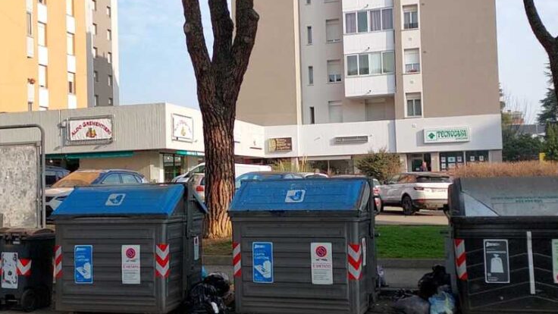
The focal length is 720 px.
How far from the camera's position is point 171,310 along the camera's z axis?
8.19 m

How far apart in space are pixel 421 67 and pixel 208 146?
34.7 metres

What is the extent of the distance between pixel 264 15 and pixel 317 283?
143ft

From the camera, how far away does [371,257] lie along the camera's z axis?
827cm

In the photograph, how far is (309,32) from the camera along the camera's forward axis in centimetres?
4930

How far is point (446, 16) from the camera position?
149ft

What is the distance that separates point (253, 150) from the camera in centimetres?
4479

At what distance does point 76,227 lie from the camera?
8.19 m

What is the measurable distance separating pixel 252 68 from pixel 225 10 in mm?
36586

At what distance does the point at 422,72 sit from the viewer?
1795 inches

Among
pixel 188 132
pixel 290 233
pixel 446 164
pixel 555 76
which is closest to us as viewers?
pixel 290 233

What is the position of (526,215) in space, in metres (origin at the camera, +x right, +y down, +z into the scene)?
(2.51, 0.59, 7.41)

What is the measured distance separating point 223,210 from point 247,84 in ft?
123

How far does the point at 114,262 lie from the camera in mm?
8082

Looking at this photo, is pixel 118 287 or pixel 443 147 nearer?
pixel 118 287

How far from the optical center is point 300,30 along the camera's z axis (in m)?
49.5

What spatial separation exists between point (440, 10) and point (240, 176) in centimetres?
2773

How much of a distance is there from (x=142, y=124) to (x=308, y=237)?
25413 millimetres

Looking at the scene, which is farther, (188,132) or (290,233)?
(188,132)

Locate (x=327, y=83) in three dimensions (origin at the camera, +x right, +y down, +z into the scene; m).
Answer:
(3.26, -4.97, 48.86)

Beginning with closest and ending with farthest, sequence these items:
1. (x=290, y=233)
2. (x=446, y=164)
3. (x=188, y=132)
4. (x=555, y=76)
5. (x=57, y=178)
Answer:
(x=290, y=233)
(x=555, y=76)
(x=57, y=178)
(x=188, y=132)
(x=446, y=164)

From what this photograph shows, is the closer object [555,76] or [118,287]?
[118,287]

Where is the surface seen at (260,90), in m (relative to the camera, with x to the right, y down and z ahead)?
(-1.28, -4.57, 49.47)
